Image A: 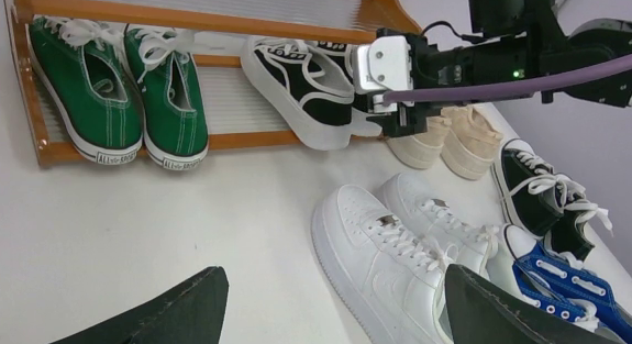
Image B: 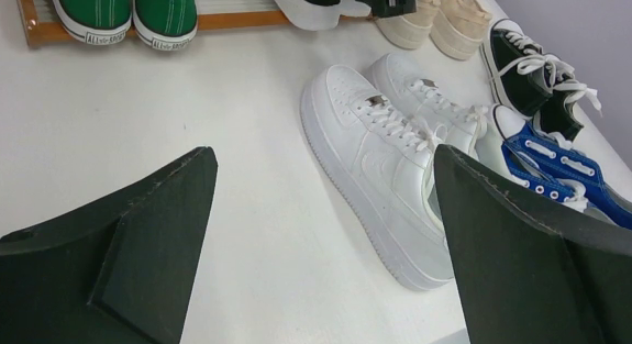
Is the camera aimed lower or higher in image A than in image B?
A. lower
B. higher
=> B
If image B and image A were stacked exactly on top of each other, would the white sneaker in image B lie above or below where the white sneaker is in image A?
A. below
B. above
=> B
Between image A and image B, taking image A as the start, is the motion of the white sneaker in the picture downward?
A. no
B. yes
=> A
